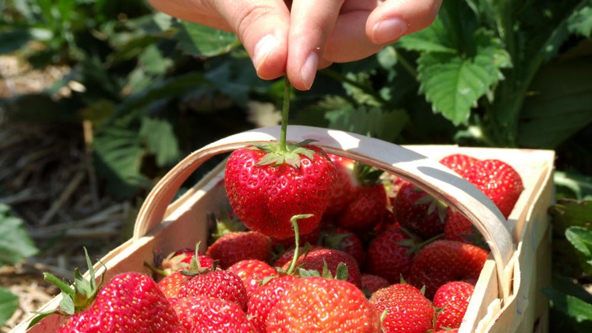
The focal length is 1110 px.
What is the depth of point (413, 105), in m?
0.650
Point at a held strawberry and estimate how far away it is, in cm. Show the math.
Location: (280, 183)
Opposite edges: (246, 225), (310, 140)
Size in pixels = √((310 − 246)² + (225 − 140)²) = 106 px
True size ≈ 3.8 cm
Depth = focal length × true size / size in pixels = 1110 × 3.8 / 106 = 39.8 cm
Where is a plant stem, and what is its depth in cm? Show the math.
Location: (284, 116)
Opposite edges: (282, 150), (287, 77)
Size in pixels = √((287 − 282)² + (150 − 77)²) = 73 px
True size ≈ 2.6 cm
Depth = focal length × true size / size in pixels = 1110 × 2.6 / 73 = 39.5 cm
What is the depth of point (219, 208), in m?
0.486
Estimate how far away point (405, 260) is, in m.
0.460
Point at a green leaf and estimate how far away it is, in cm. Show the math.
Location: (462, 76)
Opposite edges: (430, 101), (500, 46)
Size in pixels = √((500 − 430)² + (101 − 46)²) = 89 px
True size ≈ 4.5 cm
Depth = focal length × true size / size in pixels = 1110 × 4.5 / 89 = 56.1 cm
